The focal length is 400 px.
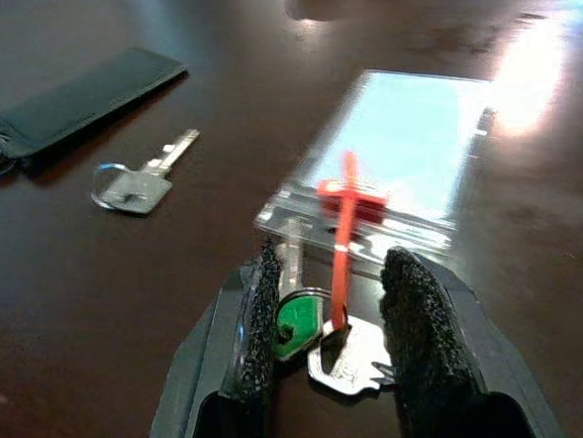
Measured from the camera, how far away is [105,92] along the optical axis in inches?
9.09

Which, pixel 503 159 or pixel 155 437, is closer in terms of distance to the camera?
pixel 155 437

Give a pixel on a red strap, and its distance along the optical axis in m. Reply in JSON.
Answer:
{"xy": [345, 224], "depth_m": 0.128}

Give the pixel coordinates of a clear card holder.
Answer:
(408, 151)

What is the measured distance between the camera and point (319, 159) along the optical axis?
0.170 metres

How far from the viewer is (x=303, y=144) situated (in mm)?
179

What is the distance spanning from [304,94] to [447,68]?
0.075 meters

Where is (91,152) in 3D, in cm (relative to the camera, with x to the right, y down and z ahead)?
(-10.2, -3.4, 20.6)

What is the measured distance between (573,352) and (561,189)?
0.203 ft

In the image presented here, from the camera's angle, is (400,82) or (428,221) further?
(400,82)

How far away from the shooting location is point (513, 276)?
0.123 metres

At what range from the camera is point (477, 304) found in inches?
3.18

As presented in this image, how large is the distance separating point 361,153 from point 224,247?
2.72 inches

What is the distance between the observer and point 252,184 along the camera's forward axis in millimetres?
168

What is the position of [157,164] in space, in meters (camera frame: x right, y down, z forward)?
(-0.062, -0.025, 0.188)

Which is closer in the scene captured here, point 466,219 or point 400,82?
point 466,219

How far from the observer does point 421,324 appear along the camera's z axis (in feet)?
0.278

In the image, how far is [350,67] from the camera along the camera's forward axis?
21.7 cm
